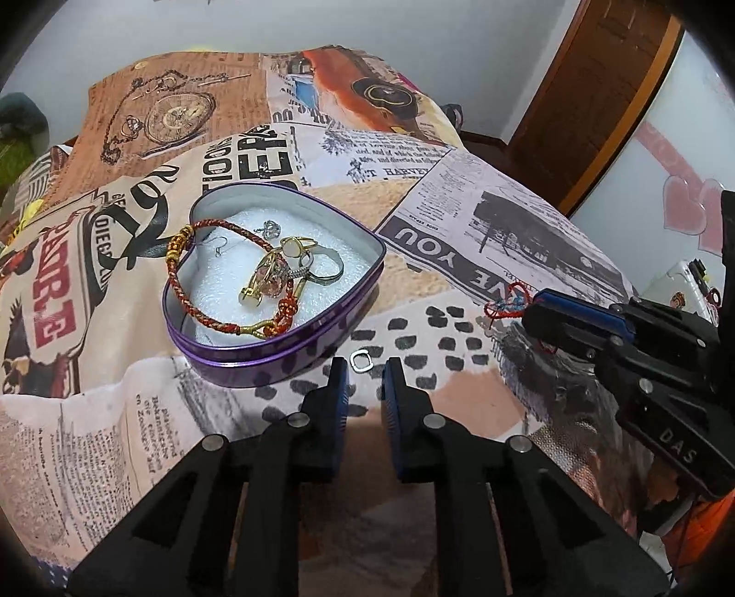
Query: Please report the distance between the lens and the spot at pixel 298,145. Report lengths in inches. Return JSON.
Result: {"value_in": 8.2}
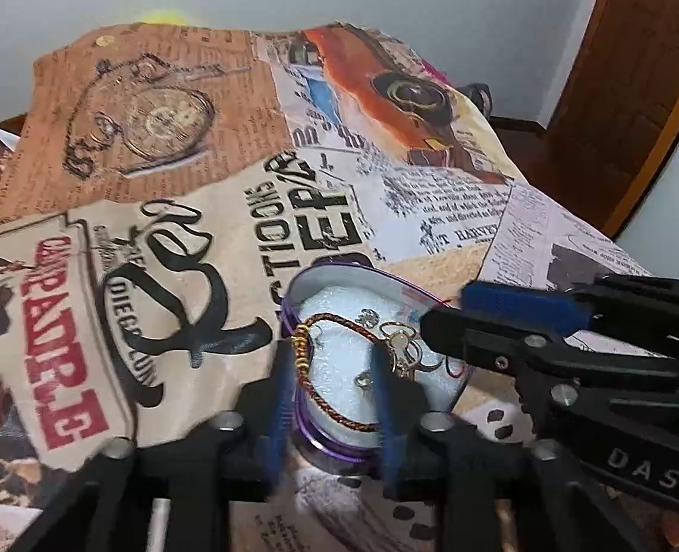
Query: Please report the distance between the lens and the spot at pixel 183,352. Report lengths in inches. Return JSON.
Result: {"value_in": 6.7}
